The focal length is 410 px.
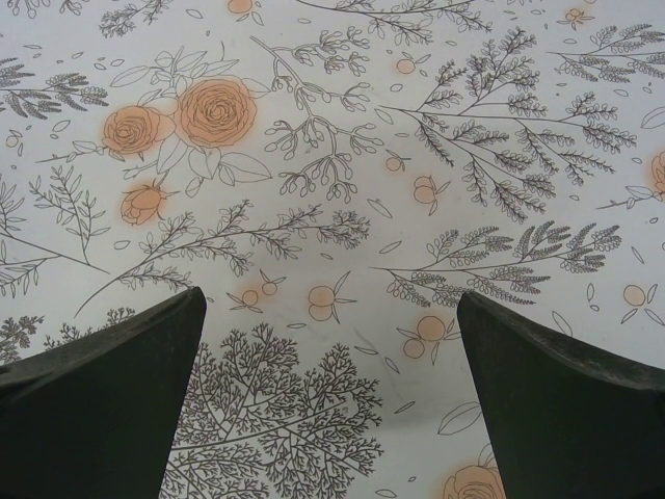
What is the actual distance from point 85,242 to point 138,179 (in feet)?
0.12

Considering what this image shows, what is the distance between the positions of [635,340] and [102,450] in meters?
0.19

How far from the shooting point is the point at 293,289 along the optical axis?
17.5cm

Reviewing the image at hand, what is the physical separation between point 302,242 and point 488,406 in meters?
0.10

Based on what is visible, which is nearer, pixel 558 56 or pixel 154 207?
pixel 154 207

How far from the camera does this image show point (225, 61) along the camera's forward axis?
0.675ft

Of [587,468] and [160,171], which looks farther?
[160,171]

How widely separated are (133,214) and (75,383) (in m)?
0.12

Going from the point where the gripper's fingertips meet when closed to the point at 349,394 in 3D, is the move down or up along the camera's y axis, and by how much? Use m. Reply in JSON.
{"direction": "down", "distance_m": 0.040}

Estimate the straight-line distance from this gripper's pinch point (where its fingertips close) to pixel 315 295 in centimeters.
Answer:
2.6

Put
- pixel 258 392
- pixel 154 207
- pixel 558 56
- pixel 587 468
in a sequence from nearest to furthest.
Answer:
1. pixel 587 468
2. pixel 258 392
3. pixel 154 207
4. pixel 558 56

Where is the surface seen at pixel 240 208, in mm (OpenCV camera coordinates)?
(-42, -18, 185)

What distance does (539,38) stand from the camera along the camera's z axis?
8.23 inches

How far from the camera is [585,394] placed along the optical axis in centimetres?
7.4

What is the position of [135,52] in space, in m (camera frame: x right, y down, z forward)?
(-0.102, -0.100, 0.207)

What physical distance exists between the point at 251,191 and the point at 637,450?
16.1 centimetres

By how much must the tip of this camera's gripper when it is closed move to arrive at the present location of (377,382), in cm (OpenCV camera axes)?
(1.9, 3.5, 1.6)

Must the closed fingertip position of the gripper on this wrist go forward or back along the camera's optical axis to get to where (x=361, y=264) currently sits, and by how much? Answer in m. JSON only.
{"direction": "forward", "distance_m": 0.029}

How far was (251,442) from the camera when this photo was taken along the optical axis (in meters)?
0.16

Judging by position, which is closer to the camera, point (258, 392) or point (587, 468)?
point (587, 468)

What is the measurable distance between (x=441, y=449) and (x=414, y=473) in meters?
0.01

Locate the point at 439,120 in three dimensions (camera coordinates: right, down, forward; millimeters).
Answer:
(50, -62, 197)

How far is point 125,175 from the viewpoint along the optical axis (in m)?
0.19

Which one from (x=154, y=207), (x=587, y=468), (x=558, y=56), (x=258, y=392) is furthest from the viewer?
(x=558, y=56)

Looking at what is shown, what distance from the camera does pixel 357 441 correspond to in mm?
159

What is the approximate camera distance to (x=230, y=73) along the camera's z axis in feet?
0.67

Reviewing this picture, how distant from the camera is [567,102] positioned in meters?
0.20
